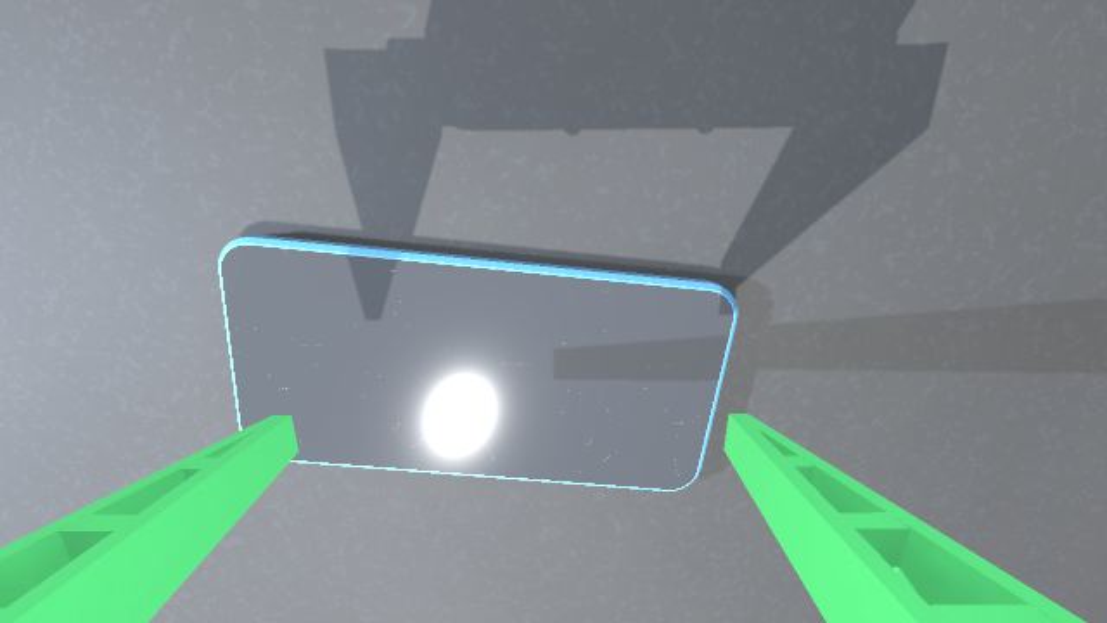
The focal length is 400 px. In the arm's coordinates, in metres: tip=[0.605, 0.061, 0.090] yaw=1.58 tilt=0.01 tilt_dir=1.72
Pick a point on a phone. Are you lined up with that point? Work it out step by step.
Phone: pixel (476, 362)
Where the gripper would land: (520, 368)
Offset right in the image ≈ -0.013 m
Offset up in the image ≈ 0.002 m
Image right, in the arm's axes = (cos(yaw), sin(yaw)) = (cos(1.58), sin(1.58)) = (-0.009, 1.000)
Image up, in the arm's axes = (-sin(yaw), cos(yaw)) = (-1.000, -0.009)
Move = offset right × image right + offset up × image up = -0.013 × (-0.009, 1.000) + 0.002 × (-1.000, -0.009) = (-0.002, -0.013) m
Goal = tip + move = (0.605, 0.061) + (-0.002, -0.013) = (0.603, 0.048) m
Distance to move = √((-0.002)² + (-0.013)²) = 0.013 m
Lined up (within 0.02 m)? 0.013 < 0.02, so yes
